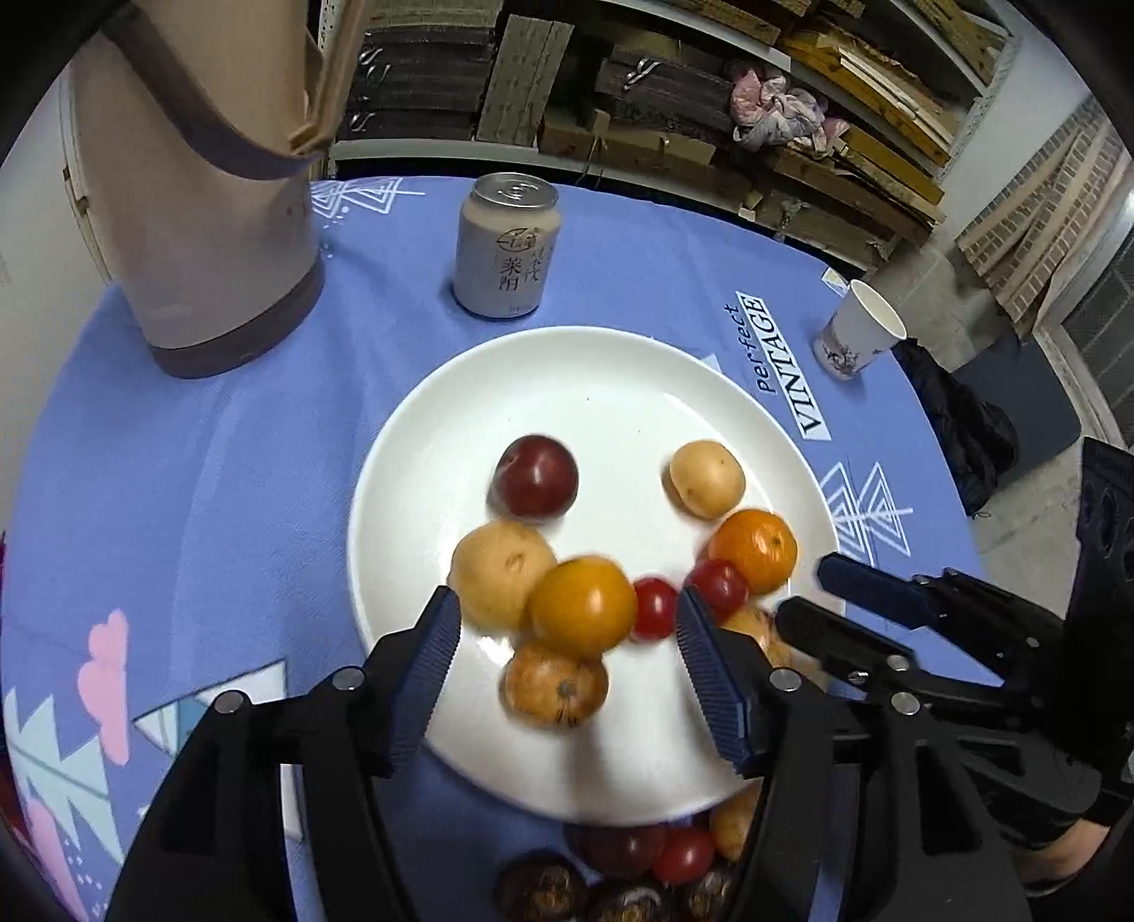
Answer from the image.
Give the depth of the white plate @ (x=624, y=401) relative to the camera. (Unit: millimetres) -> 261 millimetres
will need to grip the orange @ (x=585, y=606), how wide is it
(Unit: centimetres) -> 3.7 centimetres
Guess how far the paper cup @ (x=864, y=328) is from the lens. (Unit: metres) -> 0.307 metres
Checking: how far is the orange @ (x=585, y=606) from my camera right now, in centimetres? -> 13.9 centimetres
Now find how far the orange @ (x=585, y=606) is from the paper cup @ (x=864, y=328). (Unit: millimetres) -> 356 millimetres
